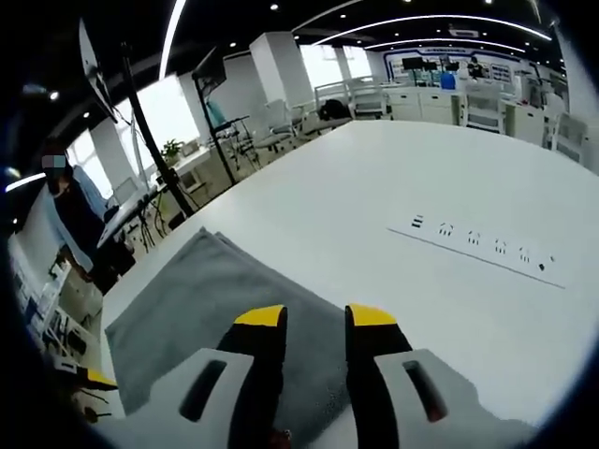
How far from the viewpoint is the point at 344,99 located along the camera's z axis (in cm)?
248.3

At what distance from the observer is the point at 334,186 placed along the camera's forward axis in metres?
0.386

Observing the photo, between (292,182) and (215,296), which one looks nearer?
(215,296)

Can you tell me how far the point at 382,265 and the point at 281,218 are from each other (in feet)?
0.645

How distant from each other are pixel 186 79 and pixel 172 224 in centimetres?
363.7

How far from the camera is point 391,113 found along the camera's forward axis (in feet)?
7.340

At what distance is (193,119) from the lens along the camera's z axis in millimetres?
3463

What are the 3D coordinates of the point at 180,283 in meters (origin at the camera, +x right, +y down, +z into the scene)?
(-0.223, 0.112, 0.274)

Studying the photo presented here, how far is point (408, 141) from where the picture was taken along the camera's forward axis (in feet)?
1.601

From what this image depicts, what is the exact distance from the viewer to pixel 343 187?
1.225 ft

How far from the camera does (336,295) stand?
0.658 feet

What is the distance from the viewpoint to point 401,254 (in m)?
0.215

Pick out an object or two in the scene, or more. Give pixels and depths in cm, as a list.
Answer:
- white power strip (477, 249): 17.7 cm
- towel (197, 299): 23.9 cm

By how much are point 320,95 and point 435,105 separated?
170.9 cm

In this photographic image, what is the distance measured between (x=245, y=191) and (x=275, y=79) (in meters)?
4.099

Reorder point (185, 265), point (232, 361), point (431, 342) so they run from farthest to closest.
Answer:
point (185, 265), point (431, 342), point (232, 361)

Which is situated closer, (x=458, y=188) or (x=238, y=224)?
(x=458, y=188)

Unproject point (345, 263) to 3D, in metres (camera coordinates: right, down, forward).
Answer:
(0.042, 0.053, 0.231)
